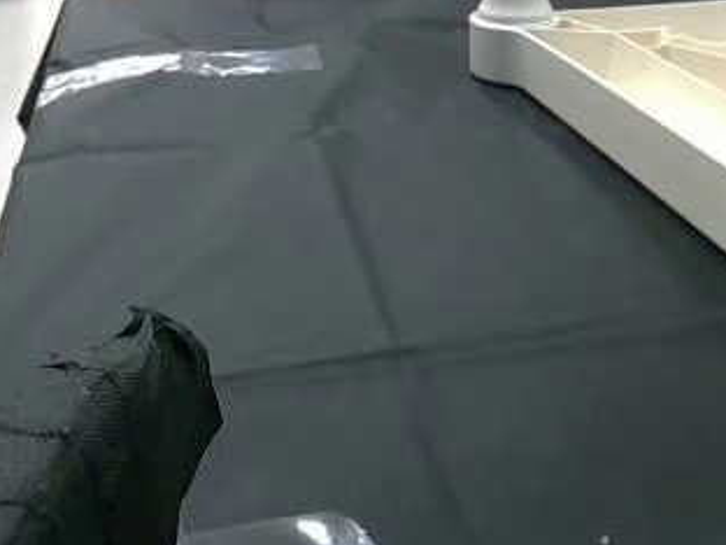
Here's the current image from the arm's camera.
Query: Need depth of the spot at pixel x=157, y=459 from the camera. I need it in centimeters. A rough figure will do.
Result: 9
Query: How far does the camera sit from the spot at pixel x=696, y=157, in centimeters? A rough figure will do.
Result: 39
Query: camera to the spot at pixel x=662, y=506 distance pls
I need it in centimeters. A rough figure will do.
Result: 26
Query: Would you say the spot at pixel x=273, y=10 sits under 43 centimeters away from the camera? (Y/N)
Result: N
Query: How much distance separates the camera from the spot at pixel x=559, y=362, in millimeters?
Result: 322
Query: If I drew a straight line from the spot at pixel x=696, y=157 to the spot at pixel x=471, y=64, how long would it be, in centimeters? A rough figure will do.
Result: 22
